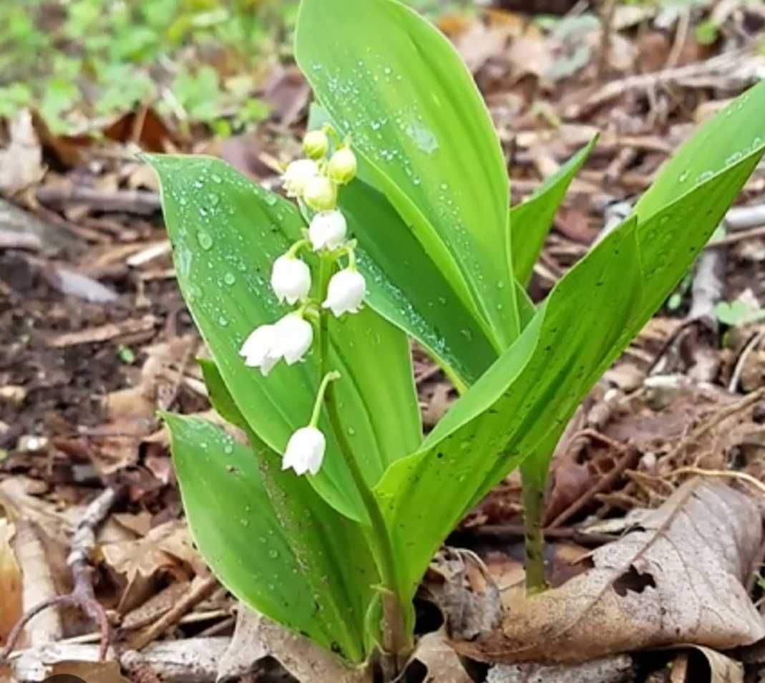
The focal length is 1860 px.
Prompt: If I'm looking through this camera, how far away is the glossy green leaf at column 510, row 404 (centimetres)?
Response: 31.3 centimetres.

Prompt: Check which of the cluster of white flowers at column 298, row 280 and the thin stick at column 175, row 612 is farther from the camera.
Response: The thin stick.

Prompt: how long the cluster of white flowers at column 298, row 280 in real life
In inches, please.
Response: 2.2 inches.

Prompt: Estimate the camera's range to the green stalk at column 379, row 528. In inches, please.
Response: 13.1 inches.

